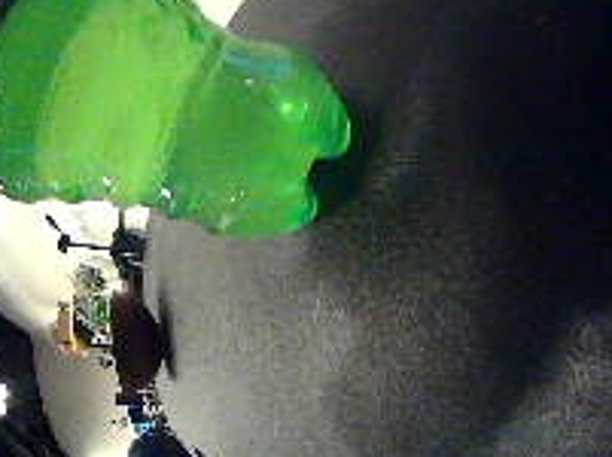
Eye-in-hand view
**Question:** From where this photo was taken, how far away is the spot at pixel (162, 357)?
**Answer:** Around 34.6 cm.

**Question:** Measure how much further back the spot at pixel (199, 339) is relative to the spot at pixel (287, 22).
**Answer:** Approximately 4.6 cm.

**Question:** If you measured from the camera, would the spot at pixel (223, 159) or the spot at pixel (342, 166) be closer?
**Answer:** That would be the spot at pixel (223, 159).

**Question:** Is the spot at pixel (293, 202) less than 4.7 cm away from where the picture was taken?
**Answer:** nope

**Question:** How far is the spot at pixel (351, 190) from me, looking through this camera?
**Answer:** Somewhere near 7.7 cm.

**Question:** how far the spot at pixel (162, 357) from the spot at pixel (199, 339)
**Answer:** It comes to 25.6 cm.

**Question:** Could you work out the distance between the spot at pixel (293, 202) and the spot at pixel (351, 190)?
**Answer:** Estimated: 2.2 cm.

